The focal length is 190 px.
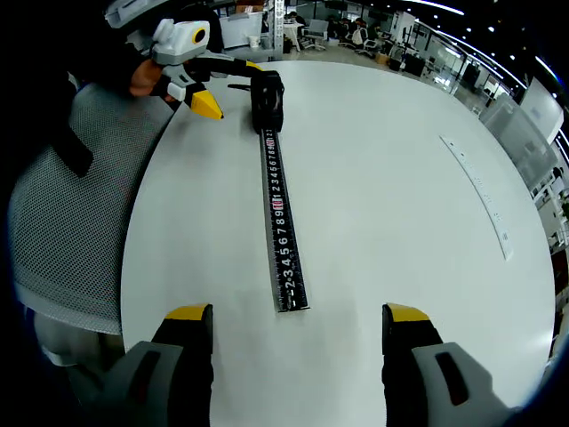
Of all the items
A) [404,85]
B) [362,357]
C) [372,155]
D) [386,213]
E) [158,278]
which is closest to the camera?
[362,357]

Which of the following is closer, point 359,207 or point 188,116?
point 359,207

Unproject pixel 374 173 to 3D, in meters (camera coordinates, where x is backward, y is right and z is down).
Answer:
(-0.227, 0.109, -0.058)

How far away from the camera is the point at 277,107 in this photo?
0.747ft

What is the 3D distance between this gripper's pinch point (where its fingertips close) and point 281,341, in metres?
0.048

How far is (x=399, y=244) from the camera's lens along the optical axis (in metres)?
0.181

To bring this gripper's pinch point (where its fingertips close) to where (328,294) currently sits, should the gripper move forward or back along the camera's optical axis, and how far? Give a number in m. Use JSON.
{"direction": "forward", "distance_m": 0.033}

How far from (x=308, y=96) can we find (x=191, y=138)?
0.781 feet

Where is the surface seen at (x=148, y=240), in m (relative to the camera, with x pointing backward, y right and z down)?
(-0.177, -0.172, 0.027)

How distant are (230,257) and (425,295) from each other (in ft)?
0.684

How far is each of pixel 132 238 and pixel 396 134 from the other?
1.437ft

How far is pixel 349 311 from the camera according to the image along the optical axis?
15.0cm

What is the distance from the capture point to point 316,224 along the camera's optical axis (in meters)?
0.191

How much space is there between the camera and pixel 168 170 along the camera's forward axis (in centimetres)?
22.8

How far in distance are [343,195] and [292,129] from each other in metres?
0.136

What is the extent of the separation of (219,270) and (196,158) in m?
0.166

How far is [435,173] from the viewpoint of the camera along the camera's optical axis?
0.238 m

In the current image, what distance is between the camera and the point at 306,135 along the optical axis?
0.259 meters

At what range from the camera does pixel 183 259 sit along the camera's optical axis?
0.169 meters

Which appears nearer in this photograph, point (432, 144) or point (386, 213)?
point (386, 213)

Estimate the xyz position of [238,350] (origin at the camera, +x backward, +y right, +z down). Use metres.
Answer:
(-0.131, -0.046, 0.117)

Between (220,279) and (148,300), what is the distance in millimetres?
94

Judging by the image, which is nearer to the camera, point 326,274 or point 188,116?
point 326,274

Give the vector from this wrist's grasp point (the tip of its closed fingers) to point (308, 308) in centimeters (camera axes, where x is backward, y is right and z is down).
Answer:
(-2.4, 1.0, 1.6)

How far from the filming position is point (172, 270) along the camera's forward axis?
0.533 ft

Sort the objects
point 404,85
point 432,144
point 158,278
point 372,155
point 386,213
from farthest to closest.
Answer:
point 404,85 > point 432,144 > point 372,155 > point 386,213 > point 158,278

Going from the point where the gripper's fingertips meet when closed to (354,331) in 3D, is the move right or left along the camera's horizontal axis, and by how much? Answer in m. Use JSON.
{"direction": "right", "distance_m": 0.052}
